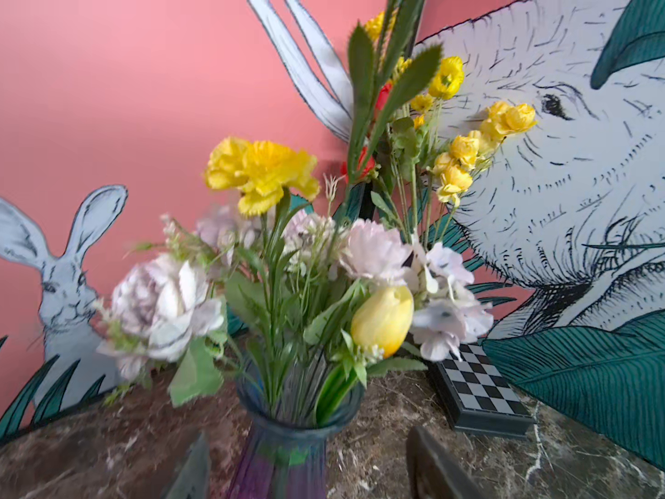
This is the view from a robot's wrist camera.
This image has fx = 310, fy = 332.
When handing tools across in bottom-to-top image order, which of the yellow carnation or the purple vase passes over first?
A) the purple vase B) the yellow carnation
Answer: A) the purple vase
If the robot collected items in top-down order as shown in the photo, which of the yellow carnation or the purple vase would be collected earlier?
A) the purple vase B) the yellow carnation
Answer: B) the yellow carnation
